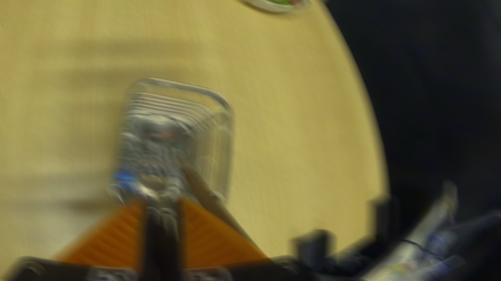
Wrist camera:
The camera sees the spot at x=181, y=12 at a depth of 31.3 centimetres.
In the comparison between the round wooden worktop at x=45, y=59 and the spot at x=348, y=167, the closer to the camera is the round wooden worktop at x=45, y=59.
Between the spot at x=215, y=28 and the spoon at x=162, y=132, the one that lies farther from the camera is the spot at x=215, y=28.
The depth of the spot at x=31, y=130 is 19.5 centimetres.
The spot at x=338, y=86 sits 42.4 centimetres from the camera.
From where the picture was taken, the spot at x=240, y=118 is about 31.2 centimetres away.
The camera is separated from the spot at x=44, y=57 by 21.2 centimetres.
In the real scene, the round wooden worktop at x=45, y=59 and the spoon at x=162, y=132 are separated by 16.8 centimetres, point to point.
